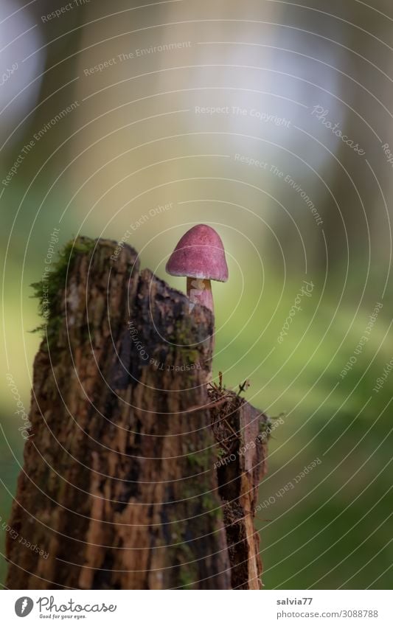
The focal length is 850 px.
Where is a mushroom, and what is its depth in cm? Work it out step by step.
Position in the image: (199, 263)
Edge pixels: (197, 224), (201, 304)
Span in the image = sqrt((201 - 197)^2 + (304 - 224)^2) = 80 px
Real span: about 4.5 cm
Depth = focal length * real span / span in the image = 850 * 4.5 / 80 = 47.8 cm
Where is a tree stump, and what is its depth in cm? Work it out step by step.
Position in the image: (133, 441)
Edge pixels: (103, 240), (150, 588)
Span in the image = sqrt((150 - 103)^2 + (588 - 240)^2) = 351 px
Real span: about 15.5 cm
Depth = focal length * real span / span in the image = 850 * 15.5 / 351 = 37.5 cm
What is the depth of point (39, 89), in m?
0.60
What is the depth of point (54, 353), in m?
0.39
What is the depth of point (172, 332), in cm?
38.0
